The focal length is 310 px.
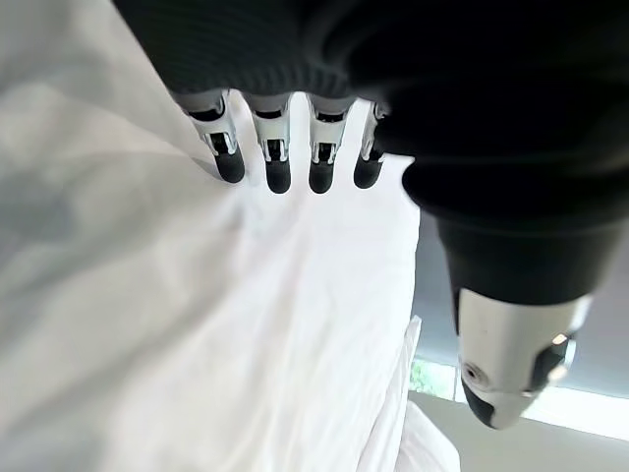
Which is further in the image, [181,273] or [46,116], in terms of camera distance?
[181,273]

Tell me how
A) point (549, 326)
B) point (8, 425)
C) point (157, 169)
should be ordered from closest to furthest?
point (549, 326) → point (8, 425) → point (157, 169)

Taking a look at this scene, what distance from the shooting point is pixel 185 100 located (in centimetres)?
9.3

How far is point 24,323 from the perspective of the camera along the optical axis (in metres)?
0.096

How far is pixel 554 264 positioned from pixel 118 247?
13.6 centimetres

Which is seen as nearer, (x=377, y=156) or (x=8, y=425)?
(x=8, y=425)

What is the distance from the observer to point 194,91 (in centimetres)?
8.3

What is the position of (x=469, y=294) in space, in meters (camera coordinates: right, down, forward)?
(0.037, 0.010, 0.077)

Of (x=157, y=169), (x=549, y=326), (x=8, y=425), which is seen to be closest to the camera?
(x=549, y=326)

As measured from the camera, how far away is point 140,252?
127 mm

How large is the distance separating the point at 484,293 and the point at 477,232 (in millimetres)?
18

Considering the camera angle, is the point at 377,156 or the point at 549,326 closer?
the point at 549,326

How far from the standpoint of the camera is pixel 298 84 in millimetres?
72

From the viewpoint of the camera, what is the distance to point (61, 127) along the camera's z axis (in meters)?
0.100

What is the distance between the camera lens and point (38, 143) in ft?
0.313

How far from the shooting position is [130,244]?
0.401 feet

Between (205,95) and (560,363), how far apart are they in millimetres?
120

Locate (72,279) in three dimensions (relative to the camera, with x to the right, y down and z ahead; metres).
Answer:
(-0.086, 0.009, 0.107)

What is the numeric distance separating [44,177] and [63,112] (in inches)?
0.88

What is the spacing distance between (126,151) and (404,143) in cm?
11.0

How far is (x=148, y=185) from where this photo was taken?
0.127 meters

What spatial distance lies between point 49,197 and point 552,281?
0.464 feet

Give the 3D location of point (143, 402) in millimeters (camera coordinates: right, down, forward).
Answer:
(-74, 62, 128)
